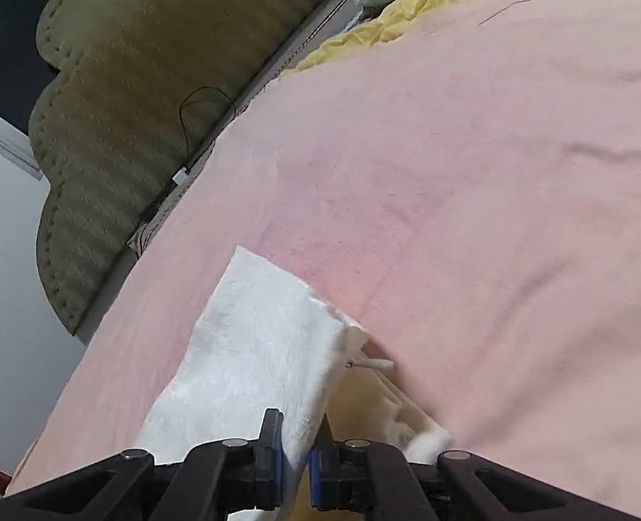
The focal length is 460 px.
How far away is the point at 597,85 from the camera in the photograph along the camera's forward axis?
0.529 feet

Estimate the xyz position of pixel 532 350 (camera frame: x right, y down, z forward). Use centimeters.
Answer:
(6.3, 2.5, 12.4)

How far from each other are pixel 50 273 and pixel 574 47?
59.41 inches

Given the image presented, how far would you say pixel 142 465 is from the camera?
0.240ft

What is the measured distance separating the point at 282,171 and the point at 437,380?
0.952ft

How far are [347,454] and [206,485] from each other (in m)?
0.03

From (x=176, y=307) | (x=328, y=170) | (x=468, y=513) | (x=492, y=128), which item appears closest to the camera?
(x=468, y=513)

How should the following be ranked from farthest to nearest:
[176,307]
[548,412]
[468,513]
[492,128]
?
[176,307]
[492,128]
[548,412]
[468,513]

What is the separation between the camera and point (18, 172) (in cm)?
126.1

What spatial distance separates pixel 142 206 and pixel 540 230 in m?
1.41

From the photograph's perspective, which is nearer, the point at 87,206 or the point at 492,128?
the point at 492,128

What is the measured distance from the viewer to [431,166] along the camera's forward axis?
0.22 metres

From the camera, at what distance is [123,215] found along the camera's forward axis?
4.492ft

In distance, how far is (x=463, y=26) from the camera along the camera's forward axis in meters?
0.29

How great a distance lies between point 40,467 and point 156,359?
15.30 inches

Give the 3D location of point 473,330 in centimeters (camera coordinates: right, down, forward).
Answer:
(5.1, 2.2, 14.5)

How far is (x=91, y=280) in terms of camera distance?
1360 mm

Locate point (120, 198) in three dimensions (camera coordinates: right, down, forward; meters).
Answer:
(-0.627, -0.209, 1.358)

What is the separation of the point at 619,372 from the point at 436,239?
99 millimetres

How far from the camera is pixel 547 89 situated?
18.3 centimetres

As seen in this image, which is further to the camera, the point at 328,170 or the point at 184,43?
the point at 184,43

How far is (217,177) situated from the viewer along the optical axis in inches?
23.98

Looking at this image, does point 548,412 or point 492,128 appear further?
point 492,128
